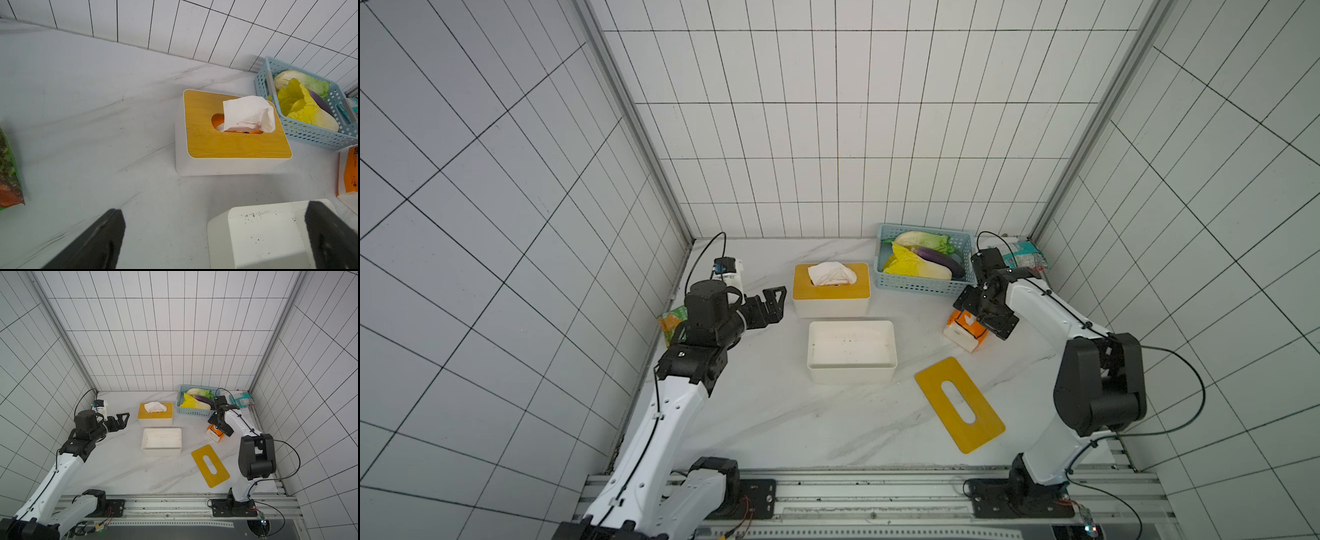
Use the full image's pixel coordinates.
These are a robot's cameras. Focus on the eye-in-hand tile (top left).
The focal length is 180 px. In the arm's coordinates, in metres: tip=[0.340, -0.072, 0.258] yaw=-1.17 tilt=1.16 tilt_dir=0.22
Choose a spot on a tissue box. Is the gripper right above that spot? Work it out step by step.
Tissue box: pixel (223, 146)
Spot straight below the gripper: (144, 245)
Error right in the picture: about 0.092 m
Error up in the picture: about 0.124 m
Picture right, in the arm's axes = (cos(yaw), sin(yaw)) = (cos(-1.17), sin(-1.17)) = (0.390, -0.921)
Picture up, in the arm's axes = (-sin(yaw), cos(yaw)) = (0.921, 0.390)
Move = error right * picture right + error up * picture up = 0.092 * (0.390, -0.921) + 0.124 * (0.921, 0.390) = (0.150, -0.036) m
New position = tip + move = (0.340, -0.072) + (0.150, -0.036) = (0.490, -0.108) m
Length of the move = sqrt(0.150^2 + (-0.036)^2) = 0.154 m
Lined up (within 0.02 m)? 0.154 >= 0.02, so no
